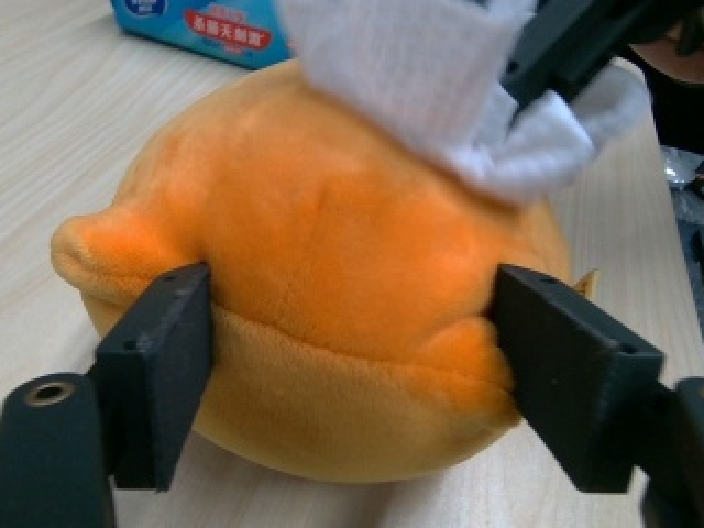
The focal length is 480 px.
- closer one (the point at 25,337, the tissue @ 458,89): the tissue @ 458,89
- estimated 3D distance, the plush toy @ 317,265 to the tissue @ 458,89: 4.7 cm
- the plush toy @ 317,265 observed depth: 8.5 cm
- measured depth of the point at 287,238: 8.7 cm
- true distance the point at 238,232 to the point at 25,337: 12.5 cm
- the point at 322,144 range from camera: 8.9 cm
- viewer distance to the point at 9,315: 16.6 cm
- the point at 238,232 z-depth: 8.9 cm
